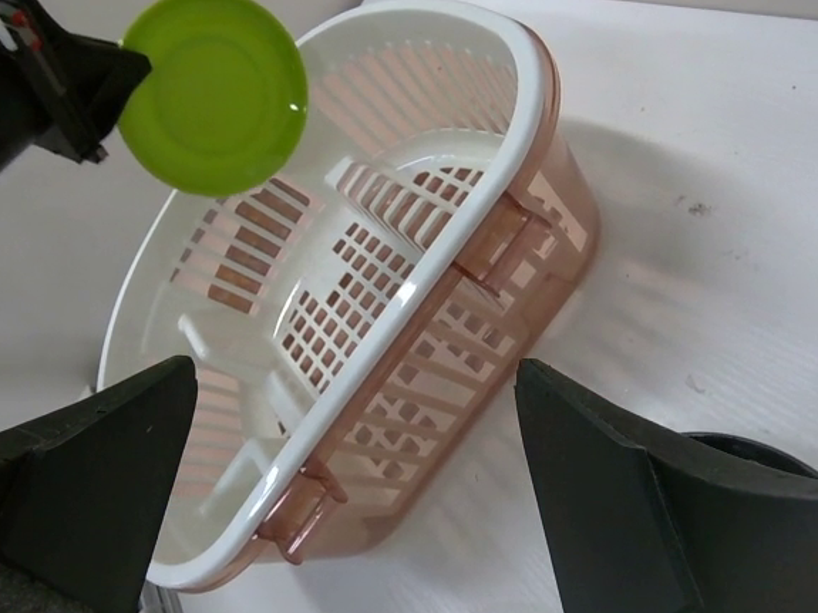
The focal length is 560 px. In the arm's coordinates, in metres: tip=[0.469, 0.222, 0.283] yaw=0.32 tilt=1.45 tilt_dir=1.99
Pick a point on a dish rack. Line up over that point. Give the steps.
Dish rack: at (354, 302)
Spot straight below the gripper: (639, 512)
Gap right in the picture: about -0.208 m
Gap up in the picture: about 0.207 m
Picture right, in the arm's axes = (cos(yaw), sin(yaw)) = (cos(0.32), sin(0.32)) = (0.949, 0.315)
Picture up, in the arm's axes = (-sin(yaw), cos(yaw)) = (-0.315, 0.949)
Move = gap right * picture right + gap up * picture up = -0.208 * (0.949, 0.315) + 0.207 * (-0.315, 0.949) = (-0.263, 0.131) m
New position = tip + move = (0.469, 0.222) + (-0.263, 0.131) = (0.206, 0.353) m
Length of the move = sqrt((-0.263)^2 + 0.131^2) = 0.294 m
Lined up before moving (within 0.02 m)? 0.294 >= 0.02, so no
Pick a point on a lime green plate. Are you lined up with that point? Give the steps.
Lime green plate: at (215, 120)
Spot straight below the gripper: (639, 512)
Gap right in the picture: about -0.200 m
Gap up in the picture: about 0.286 m
Picture right, in the arm's axes = (cos(yaw), sin(yaw)) = (cos(0.32), sin(0.32)) = (0.949, 0.315)
Picture up, in the arm's axes = (-sin(yaw), cos(yaw)) = (-0.315, 0.949)
Move = gap right * picture right + gap up * picture up = -0.200 * (0.949, 0.315) + 0.286 * (-0.315, 0.949) = (-0.280, 0.208) m
New position = tip + move = (0.469, 0.222) + (-0.280, 0.208) = (0.189, 0.430) m
Length of the move = sqrt((-0.280)^2 + 0.208^2) = 0.349 m
Lined up (within 0.02 m)? 0.349 >= 0.02, so no
